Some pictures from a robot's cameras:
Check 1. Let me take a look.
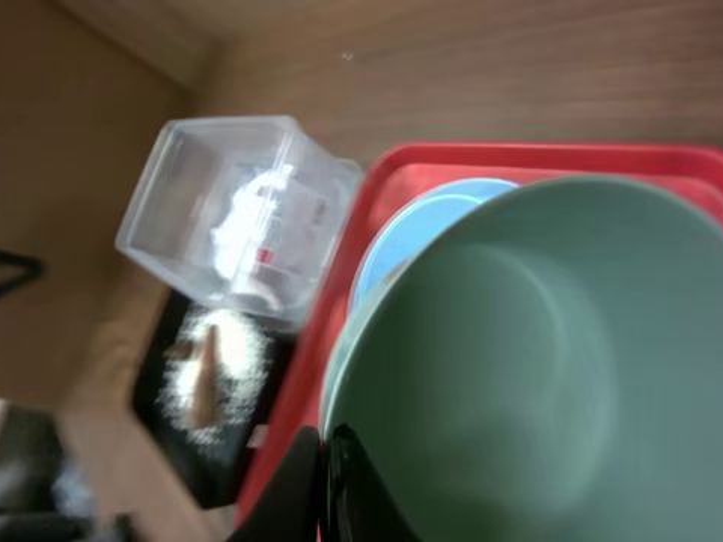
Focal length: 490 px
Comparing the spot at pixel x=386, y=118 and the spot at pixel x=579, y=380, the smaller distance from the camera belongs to the spot at pixel x=579, y=380.
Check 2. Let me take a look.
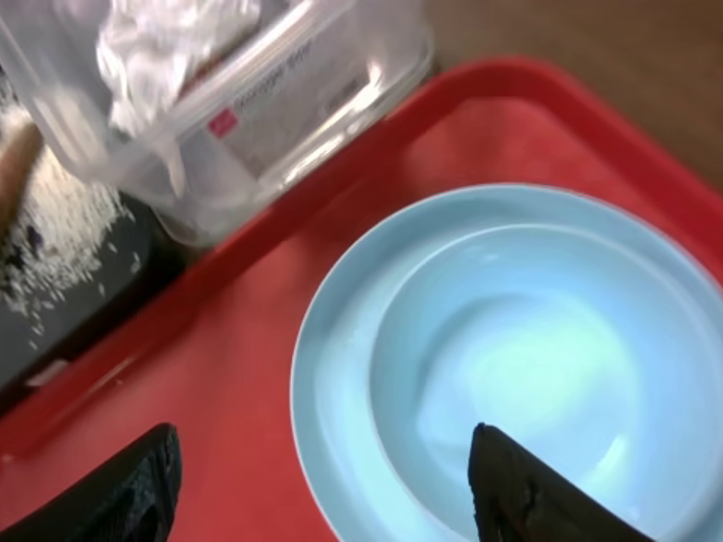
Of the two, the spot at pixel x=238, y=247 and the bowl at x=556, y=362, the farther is the spot at pixel x=238, y=247.
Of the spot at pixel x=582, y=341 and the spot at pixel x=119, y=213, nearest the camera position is the spot at pixel x=582, y=341.
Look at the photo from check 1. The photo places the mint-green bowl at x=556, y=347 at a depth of 137 millimeters.
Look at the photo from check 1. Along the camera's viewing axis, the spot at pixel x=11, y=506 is 1942 millimeters out.
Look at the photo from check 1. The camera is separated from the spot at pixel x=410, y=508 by 131 millimeters.
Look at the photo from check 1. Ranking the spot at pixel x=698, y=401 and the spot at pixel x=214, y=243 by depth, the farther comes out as the spot at pixel x=214, y=243.
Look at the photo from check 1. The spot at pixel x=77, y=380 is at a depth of 879 millimeters.
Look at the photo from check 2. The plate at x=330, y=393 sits 237 millimeters from the camera.
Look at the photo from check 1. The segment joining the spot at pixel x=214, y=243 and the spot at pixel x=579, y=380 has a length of 563 millimeters.
